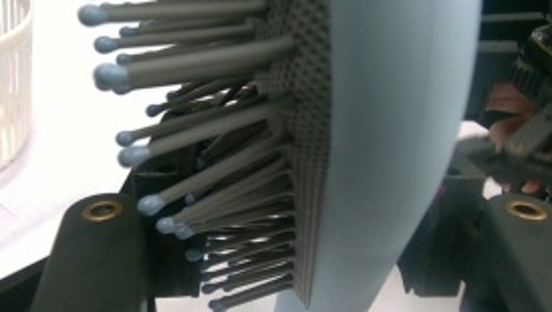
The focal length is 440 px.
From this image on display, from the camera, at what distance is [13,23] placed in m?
0.256

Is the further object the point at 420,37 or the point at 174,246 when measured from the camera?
the point at 174,246

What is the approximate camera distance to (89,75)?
0.347 metres

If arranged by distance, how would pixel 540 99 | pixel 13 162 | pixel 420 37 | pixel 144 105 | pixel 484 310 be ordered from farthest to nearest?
pixel 144 105 > pixel 13 162 > pixel 540 99 > pixel 484 310 > pixel 420 37

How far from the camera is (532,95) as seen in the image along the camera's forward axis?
0.208 metres

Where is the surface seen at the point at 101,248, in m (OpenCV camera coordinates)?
(-0.028, 0.015, 0.069)

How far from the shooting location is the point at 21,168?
0.267 meters

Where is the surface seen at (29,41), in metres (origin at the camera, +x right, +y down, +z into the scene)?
(-0.128, -0.060, 0.226)

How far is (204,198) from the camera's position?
0.258 feet

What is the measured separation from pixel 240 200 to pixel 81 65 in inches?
12.72

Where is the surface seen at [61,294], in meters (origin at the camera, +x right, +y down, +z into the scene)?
(-0.030, 0.019, 0.059)

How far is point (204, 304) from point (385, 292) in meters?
0.127

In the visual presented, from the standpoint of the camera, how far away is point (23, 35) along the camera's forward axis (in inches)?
8.44

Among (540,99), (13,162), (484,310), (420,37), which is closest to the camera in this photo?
(420,37)

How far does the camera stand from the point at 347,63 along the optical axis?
0.053 meters

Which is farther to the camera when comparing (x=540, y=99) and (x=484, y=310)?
(x=540, y=99)

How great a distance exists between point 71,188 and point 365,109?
0.257 m

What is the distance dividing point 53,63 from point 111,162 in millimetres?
111

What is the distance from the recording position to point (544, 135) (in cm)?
18.2

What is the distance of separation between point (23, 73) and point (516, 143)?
9.58 inches

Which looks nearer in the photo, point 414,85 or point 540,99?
point 414,85

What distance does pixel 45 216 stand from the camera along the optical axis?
25.0 centimetres

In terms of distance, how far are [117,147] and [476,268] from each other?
26.8cm
